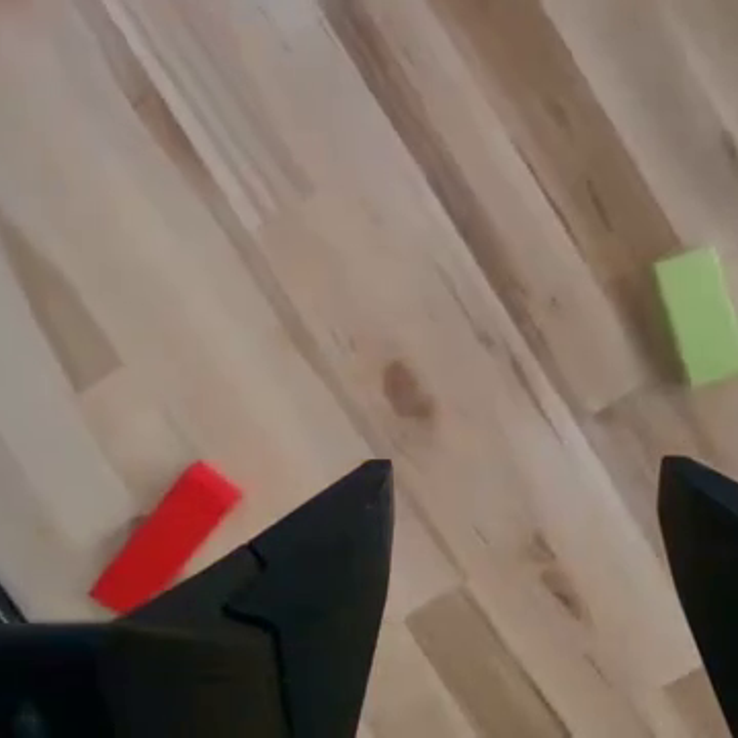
**Question:** If the arm was aimed at the red block seen at 167,538 but stopped at the yellow-green block seen at 702,314, on which side of its target did it miss, right or left?
**Answer:** Right

**Question:** Which direction, left or right from the camera's perspective, does the red block seen at 167,538 travel if someone pushes it directly away from the yellow-green block seen at 702,314?
**Answer:** Left

